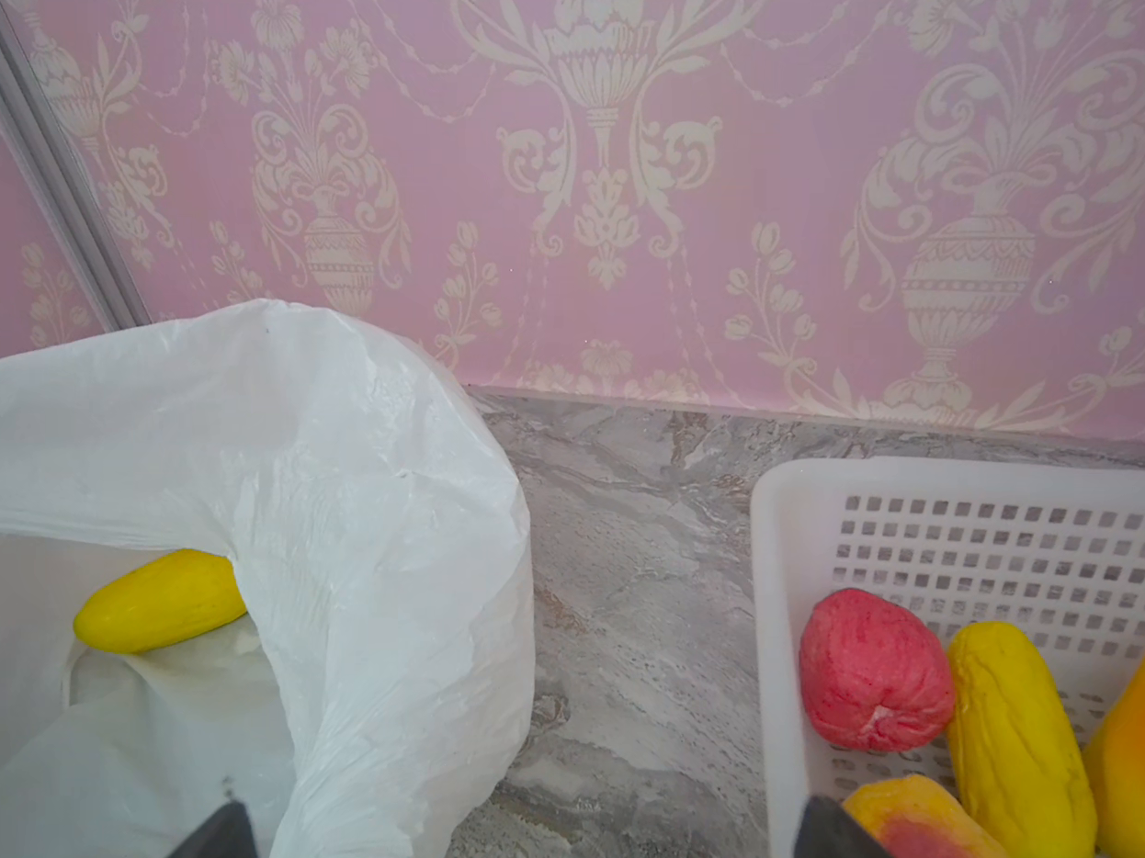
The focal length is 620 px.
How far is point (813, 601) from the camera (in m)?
0.35
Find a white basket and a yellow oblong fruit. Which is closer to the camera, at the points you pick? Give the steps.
White basket: pixel (1094, 557), depth ≈ 31.3 cm
Yellow oblong fruit: pixel (175, 599), depth ≈ 40.0 cm
Comparison: 31.3 < 40.0
Closer: white basket
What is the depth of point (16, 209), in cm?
65.8
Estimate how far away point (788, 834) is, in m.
0.20
